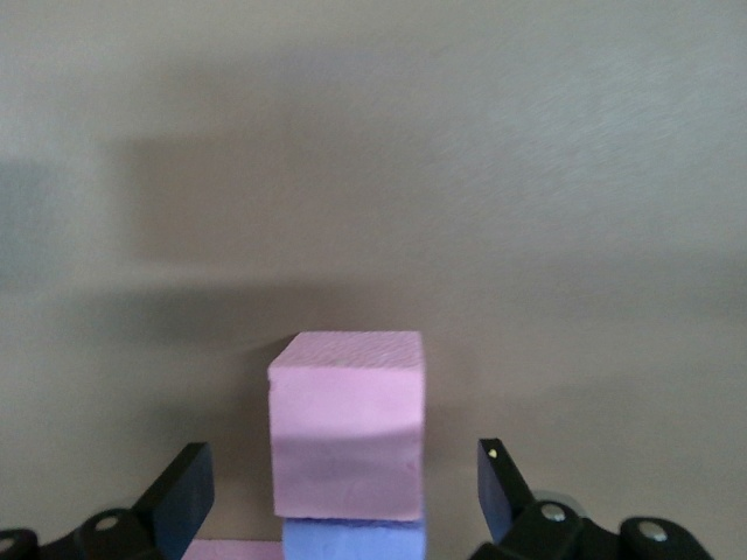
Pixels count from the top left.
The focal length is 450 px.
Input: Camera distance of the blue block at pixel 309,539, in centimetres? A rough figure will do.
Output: Roughly 17 centimetres from the viewpoint.
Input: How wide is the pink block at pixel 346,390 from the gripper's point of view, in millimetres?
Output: Best guess: 54 millimetres.
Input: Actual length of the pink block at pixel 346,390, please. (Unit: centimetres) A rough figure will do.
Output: close to 8 centimetres
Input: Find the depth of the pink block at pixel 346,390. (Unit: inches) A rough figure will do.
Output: Estimated at 6 inches.
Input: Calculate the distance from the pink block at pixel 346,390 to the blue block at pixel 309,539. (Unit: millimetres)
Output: Estimated: 62 millimetres.
